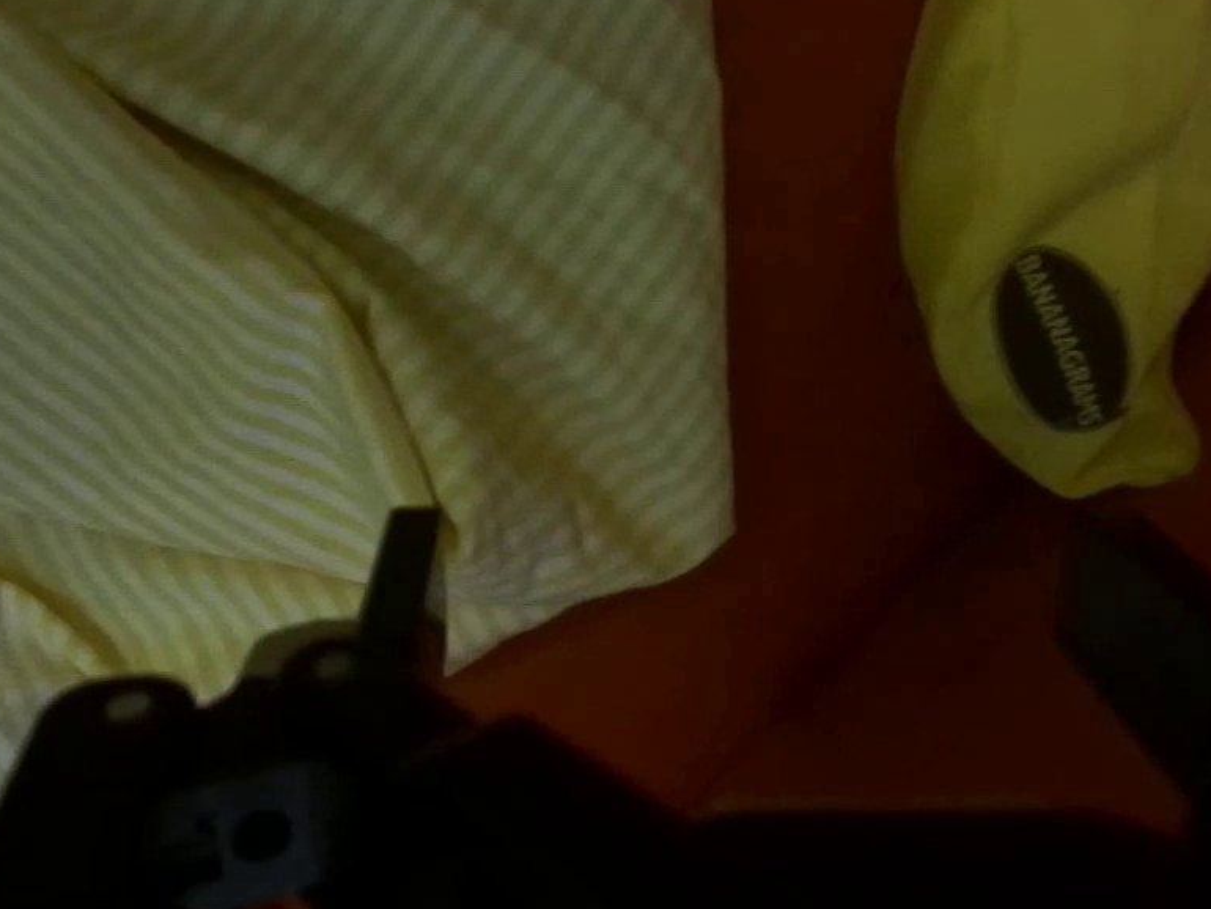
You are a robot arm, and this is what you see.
Query: I'd like to know the width of the dark label.
Options: 10.0 cm | 17.9 cm | 3.1 cm | 5.5 cm
Result: 3.1 cm
Query: What's the depth to the dark label?
Options: 29.9 cm | 14.6 cm | 20.9 cm
Result: 29.9 cm
Query: In this picture, how far from the camera is the yellow-striped cloth towel?
Options: 54.5 cm | 24.9 cm | 119.6 cm | 11.3 cm
Result: 24.9 cm
